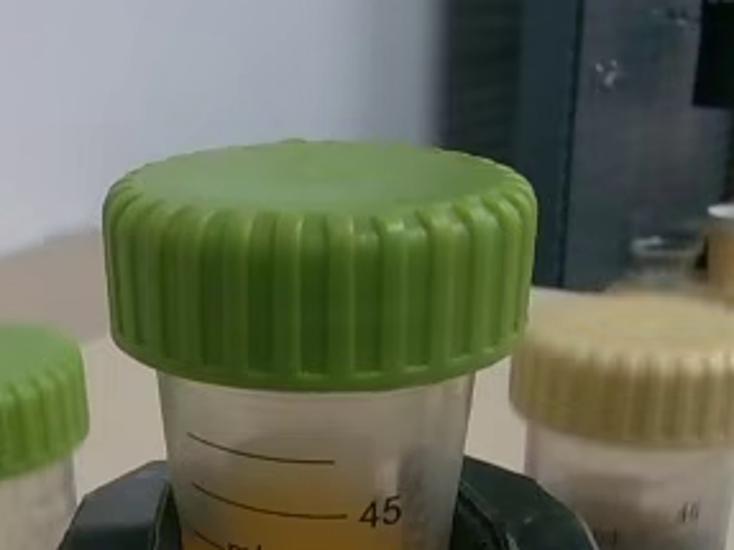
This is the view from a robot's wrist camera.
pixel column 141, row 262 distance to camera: 7.2 cm.
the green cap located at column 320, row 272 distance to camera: 6.8 cm.
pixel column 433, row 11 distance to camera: 112.9 cm.
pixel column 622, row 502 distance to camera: 13.8 cm.
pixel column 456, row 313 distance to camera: 7.1 cm.
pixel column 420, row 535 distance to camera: 8.1 cm.
